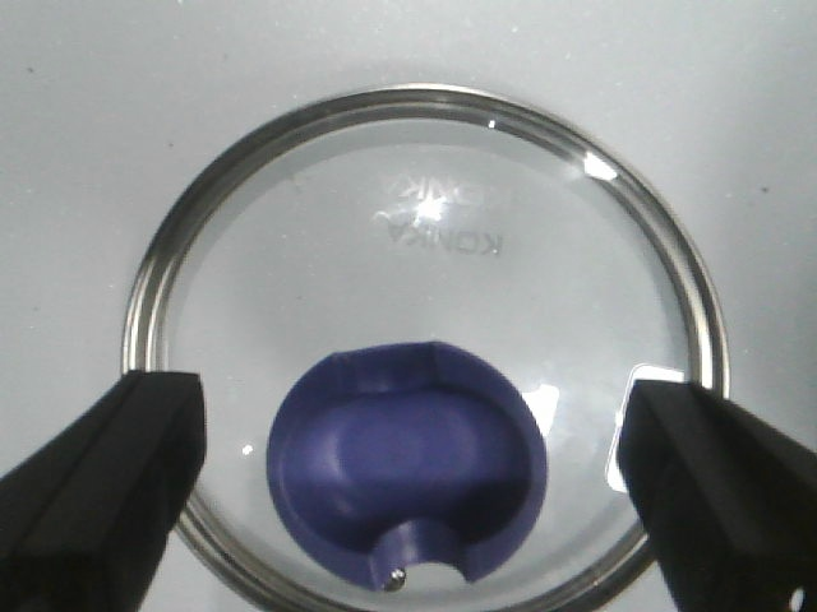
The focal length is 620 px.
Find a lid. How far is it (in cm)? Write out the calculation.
Pixel: (401, 216)
Opposite edges: (124, 346), (724, 350)
Size in pixels = √((724 − 124)² + (350 − 346)²) = 600 px
True size ≈ 18.1 cm
Distance = focal length × true size / size in pixels = 620 × 18.1 / 600 = 18.7 cm
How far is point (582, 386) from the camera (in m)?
0.192
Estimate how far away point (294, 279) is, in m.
0.192
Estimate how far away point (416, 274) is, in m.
0.189
